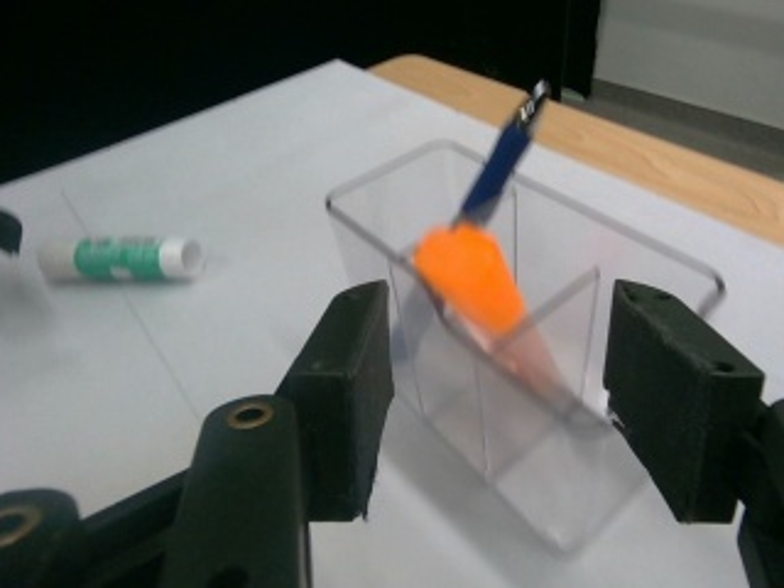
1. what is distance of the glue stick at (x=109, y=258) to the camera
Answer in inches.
13
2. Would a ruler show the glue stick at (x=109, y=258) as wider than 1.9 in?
no
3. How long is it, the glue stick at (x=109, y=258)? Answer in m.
0.10
